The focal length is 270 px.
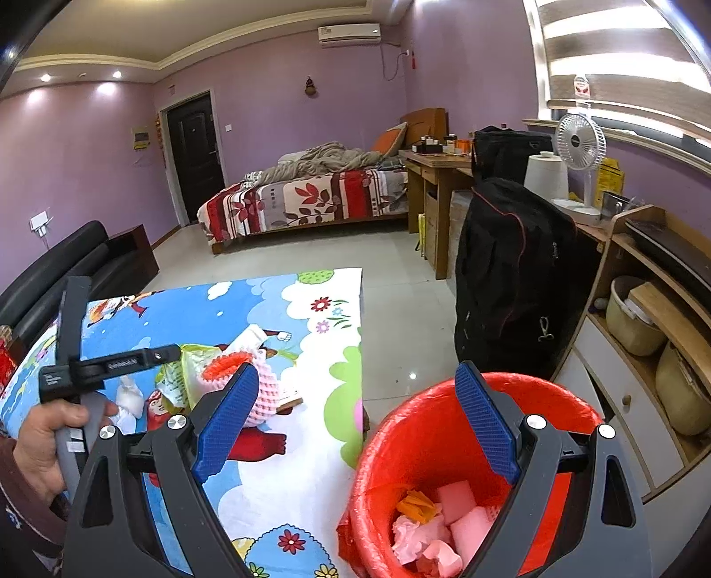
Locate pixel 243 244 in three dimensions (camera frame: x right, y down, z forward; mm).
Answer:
(-1138, -492, 2533)

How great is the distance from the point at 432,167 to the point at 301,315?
1.134 m

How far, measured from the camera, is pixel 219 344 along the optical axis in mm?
410

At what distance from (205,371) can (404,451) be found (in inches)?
9.09

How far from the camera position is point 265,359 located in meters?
0.376

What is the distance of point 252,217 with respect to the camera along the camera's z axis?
2.188 metres

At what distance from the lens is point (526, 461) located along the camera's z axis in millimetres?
56

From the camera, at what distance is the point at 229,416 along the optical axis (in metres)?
0.082

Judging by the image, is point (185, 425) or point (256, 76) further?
point (256, 76)

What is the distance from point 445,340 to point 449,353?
0.085 metres

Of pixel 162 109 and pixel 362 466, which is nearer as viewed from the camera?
pixel 362 466

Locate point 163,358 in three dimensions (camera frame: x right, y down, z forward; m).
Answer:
(-0.198, 0.066, 0.223)

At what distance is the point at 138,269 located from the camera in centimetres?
191.8

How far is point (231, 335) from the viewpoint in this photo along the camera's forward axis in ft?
1.407

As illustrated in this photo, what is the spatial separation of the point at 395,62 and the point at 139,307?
3810 millimetres

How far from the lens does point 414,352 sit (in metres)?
1.182

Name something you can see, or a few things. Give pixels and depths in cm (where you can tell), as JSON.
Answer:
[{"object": "bed", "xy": [311, 195], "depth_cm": 213.9}, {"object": "black suitcase", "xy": [516, 275], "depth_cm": 59.6}, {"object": "red bin", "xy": [400, 445], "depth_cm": 24.7}, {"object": "foam net", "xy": [267, 393]}]

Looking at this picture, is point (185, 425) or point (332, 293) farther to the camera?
point (332, 293)
